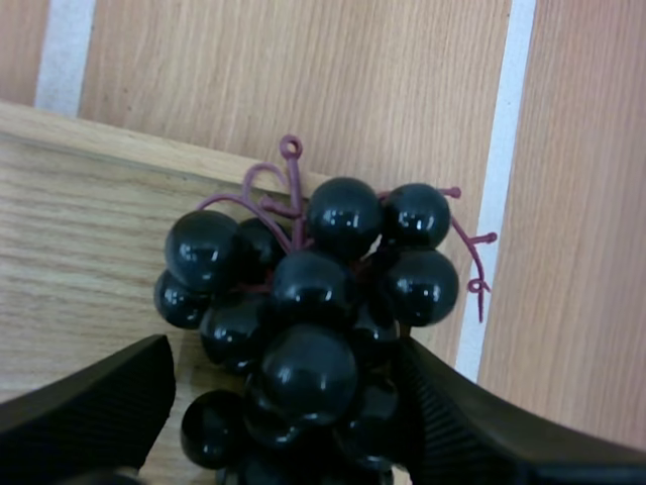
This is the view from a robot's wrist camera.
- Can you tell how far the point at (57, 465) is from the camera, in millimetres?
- Approximately 68 millimetres.
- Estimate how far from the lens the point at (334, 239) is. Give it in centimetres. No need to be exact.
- Approximately 9 centimetres.
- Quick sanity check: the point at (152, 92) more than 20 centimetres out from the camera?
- Nope.
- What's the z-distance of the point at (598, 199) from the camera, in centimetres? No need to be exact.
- Approximately 18 centimetres.
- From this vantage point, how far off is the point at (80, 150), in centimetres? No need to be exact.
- Approximately 10 centimetres.
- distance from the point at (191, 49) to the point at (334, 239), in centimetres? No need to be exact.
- Approximately 9 centimetres.
